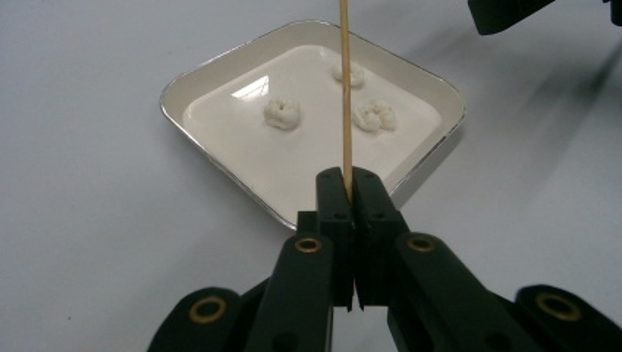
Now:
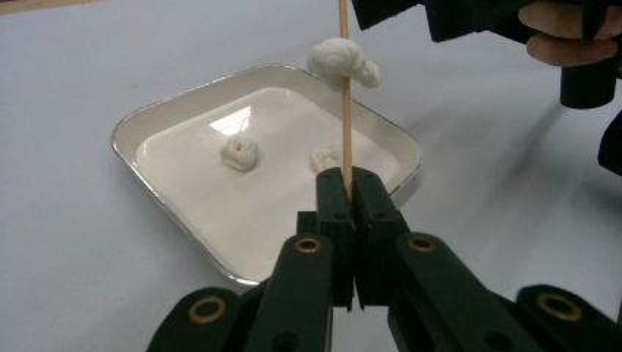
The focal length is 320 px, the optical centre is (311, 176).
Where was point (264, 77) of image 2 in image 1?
[298, 34]
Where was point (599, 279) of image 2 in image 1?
out of view
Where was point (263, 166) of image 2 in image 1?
[306, 124]
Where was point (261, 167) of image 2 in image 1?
[304, 126]
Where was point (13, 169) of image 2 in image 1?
[76, 138]
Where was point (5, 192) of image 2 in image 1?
[73, 159]
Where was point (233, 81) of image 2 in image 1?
[268, 40]
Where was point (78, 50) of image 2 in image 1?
[111, 19]
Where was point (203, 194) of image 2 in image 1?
[252, 153]
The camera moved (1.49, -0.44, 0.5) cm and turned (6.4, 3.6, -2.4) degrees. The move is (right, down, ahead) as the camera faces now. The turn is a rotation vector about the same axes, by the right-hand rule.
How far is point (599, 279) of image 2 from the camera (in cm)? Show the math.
Match in image 1: out of view, so can't triangulate
Depth by eye ≈ 17.6 cm
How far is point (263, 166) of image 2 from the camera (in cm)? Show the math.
Match in image 1: (306, 124)
Lens distortion: small
With the camera's turn undone = (306, 124) rotated by (-6.4, -3.6, 2.4) degrees = (287, 160)
Parallax in x = 287 - 263 = 24 px
Pixels from centre = 287 - 311 = -24 px
Depth = (focal length · move right - pixels from centre · move ahead) / parallax = (320 · 1.49 - (-24) · 0.5) / 24 = (476.8 - (-12)) / 24 = 488.8 / 24 = 20.4 cm
